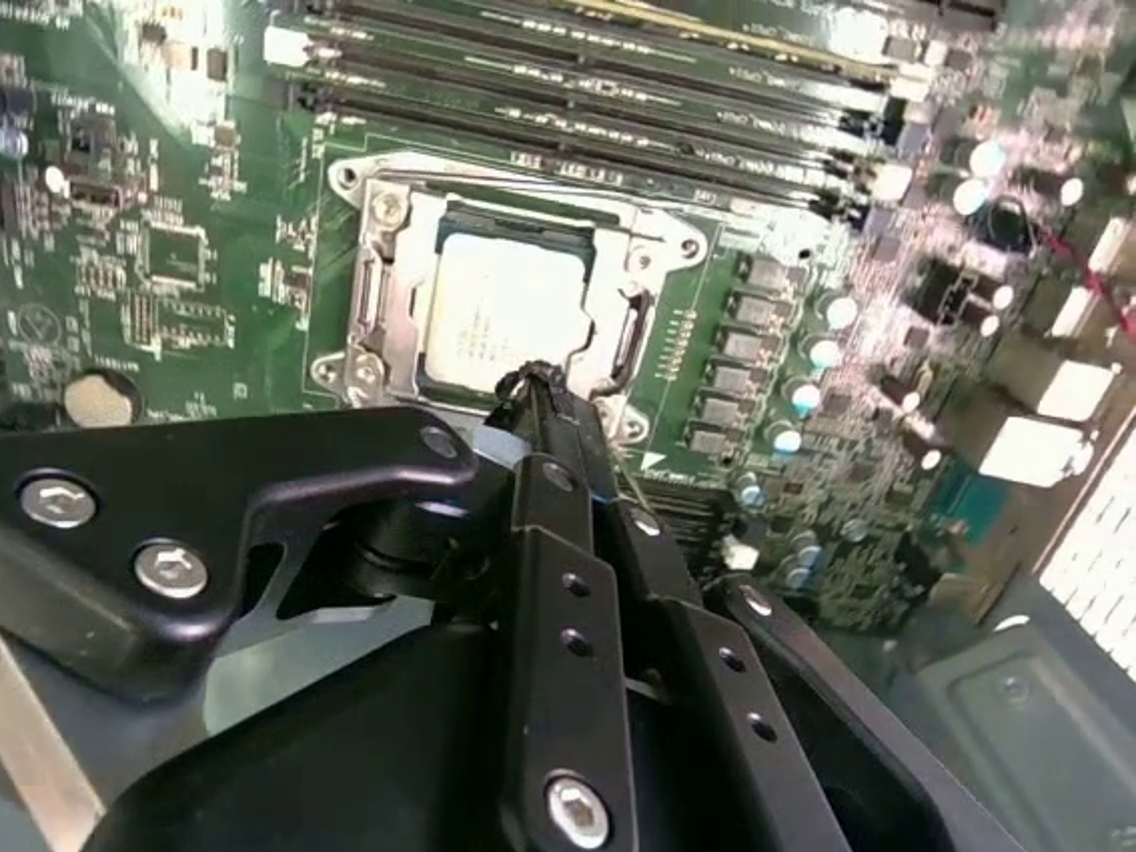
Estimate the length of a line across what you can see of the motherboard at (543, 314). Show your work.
Actual span ≈ 31.2 cm
Endpoints: (3, 314), (1122, 314)
Span in the image = 1122 - 3 = 1119 px
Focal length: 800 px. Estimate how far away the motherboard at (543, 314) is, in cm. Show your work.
Distance from the camera = focal length · actual span / span in the image = 800 · 31.2 / 1119 = 22.3 cm
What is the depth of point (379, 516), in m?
0.11
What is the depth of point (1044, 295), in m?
0.22
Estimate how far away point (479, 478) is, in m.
0.12
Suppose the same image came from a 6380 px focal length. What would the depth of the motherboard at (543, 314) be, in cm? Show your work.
Distance from the camera = focal length · actual span / span in the image = 6380 · 31.2 / 1119 = 177.9 cm
